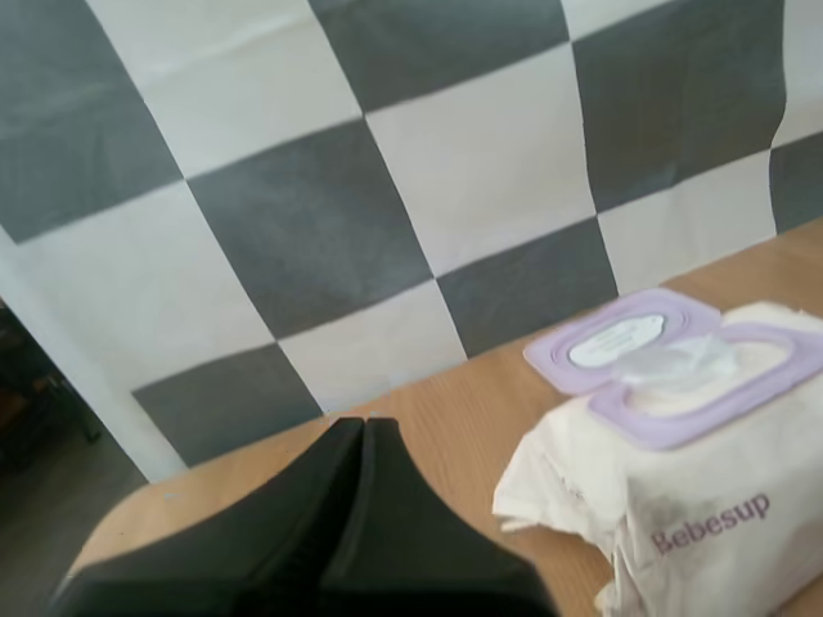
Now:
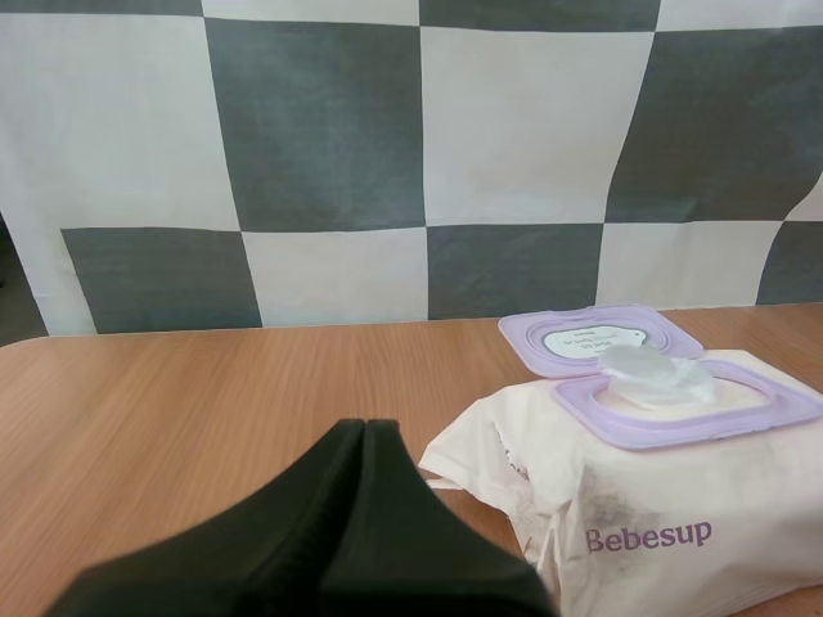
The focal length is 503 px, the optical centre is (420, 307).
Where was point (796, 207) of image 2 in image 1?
[778, 132]
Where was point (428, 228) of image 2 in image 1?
[437, 278]
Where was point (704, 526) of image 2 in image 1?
[760, 498]
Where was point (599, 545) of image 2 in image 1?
[668, 545]
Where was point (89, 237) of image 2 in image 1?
[155, 390]
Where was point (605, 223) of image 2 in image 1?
[597, 214]
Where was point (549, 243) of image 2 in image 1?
[553, 251]
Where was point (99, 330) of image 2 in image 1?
[189, 465]
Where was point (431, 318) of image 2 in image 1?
[470, 356]
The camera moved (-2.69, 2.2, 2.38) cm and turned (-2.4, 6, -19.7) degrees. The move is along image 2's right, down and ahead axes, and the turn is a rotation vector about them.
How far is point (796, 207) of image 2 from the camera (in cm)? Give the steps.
Match in image 1: (778, 132)
Lens distortion: small
Without the rotation = (778, 132) rotated by (2.4, -6, 19.7) degrees = (746, 237)
Disparity in x = 746 - 796 = -50 px
Pixels from centre = 746 - 420 = 326 px
Depth = (focal length · move right - pixels from centre · move ahead) / disparity = (503 · (-2.69) - 326 · 2.38) / (-50) = (-1353.07 - 775.88) / (-50) = -2128.95 / (-50) = 42.6 cm
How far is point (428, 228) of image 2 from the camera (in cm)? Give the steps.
Match in image 1: (437, 278)
Lens distortion: small
Without the rotation = (437, 278) rotated by (2.4, -6, 19.7) degrees = (398, 256)
Disparity in x = 398 - 428 = -30 px
Pixels from centre = 398 - 420 = -22 px
Depth = (focal length · move right - pixels from centre · move ahead) / disparity = (503 · (-2.69) - (-22) · 2.38) / (-30) = (-1353.07 - (-52.36)) / (-30) = -1300.71 / (-30) = 43.4 cm
